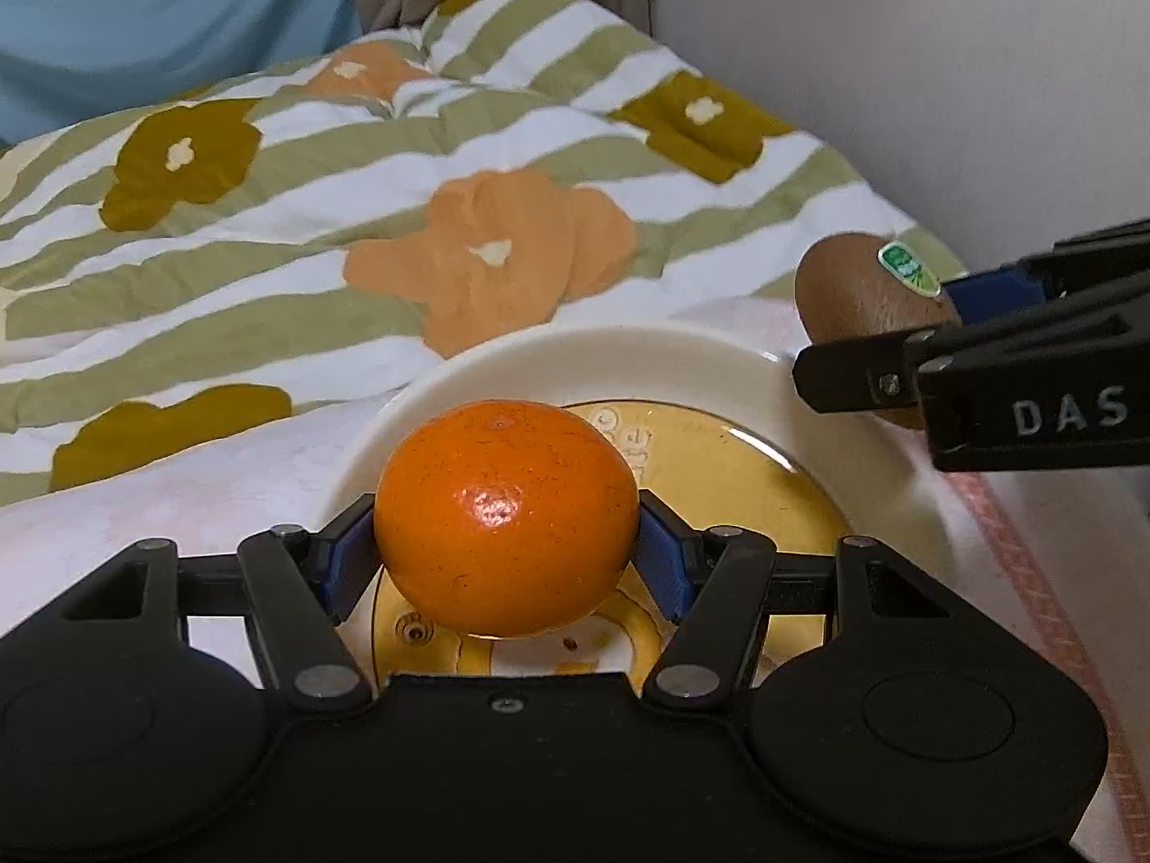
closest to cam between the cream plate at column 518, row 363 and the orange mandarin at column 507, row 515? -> orange mandarin
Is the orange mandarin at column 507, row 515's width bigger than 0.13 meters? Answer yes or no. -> No
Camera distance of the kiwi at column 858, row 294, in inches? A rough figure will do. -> 6
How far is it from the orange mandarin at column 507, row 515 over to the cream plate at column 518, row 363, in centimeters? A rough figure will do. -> 10
